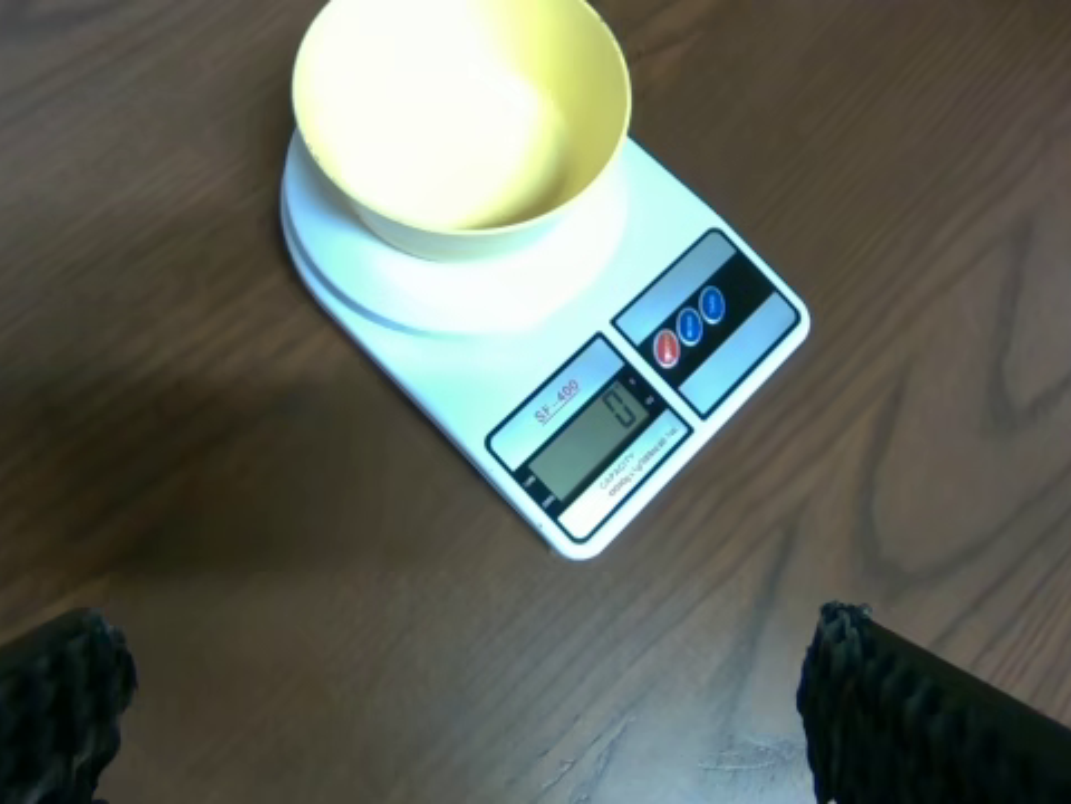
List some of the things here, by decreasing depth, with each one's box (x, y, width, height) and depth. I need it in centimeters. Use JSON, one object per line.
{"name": "yellow bowl", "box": [292, 0, 339, 259], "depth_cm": 29.6}
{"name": "white digital kitchen scale", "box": [281, 136, 529, 425], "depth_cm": 29.1}

